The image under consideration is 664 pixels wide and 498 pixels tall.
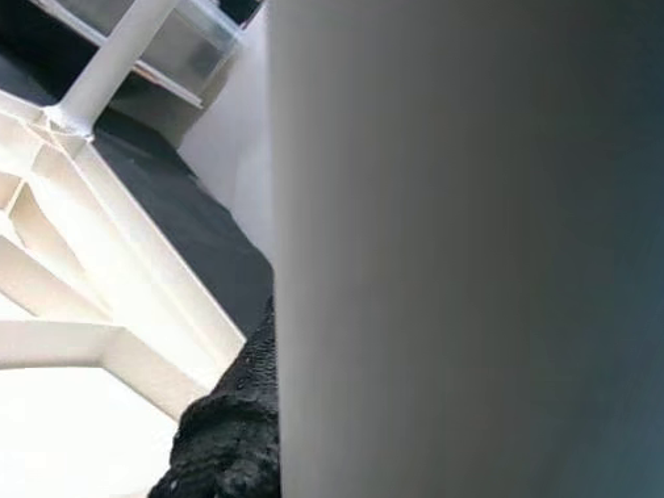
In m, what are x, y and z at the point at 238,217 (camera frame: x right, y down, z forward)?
(-0.153, -0.053, 0.905)

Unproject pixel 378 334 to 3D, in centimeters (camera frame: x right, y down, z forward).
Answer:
(0.4, 0.8, 4.8)

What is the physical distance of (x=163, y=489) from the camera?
2.63 inches

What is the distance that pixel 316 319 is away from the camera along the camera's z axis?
2.03 inches

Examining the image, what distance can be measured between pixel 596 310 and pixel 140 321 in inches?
16.52

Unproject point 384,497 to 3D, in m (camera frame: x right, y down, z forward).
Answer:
(0.006, 0.026, 0.055)

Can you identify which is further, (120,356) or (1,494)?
(120,356)

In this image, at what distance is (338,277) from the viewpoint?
4.8cm

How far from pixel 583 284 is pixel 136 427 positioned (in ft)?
1.134

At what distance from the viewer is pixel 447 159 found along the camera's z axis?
4.1cm

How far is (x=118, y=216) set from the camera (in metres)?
0.526

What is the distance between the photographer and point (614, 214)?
0.040 metres

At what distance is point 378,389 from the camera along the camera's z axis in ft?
0.165

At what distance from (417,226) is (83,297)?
0.361 m

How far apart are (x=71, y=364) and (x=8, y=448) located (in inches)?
3.04

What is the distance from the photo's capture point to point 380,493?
55mm

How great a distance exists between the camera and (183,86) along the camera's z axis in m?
0.943

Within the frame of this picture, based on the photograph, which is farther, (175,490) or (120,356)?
(120,356)

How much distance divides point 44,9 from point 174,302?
53.2 centimetres

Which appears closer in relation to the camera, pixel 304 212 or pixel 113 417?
pixel 304 212

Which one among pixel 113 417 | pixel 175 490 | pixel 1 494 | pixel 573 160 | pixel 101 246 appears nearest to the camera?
pixel 573 160

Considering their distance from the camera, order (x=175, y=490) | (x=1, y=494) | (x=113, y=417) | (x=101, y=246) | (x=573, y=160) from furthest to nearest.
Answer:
(x=101, y=246) > (x=113, y=417) > (x=1, y=494) > (x=175, y=490) > (x=573, y=160)

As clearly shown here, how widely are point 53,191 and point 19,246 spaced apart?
0.175 metres
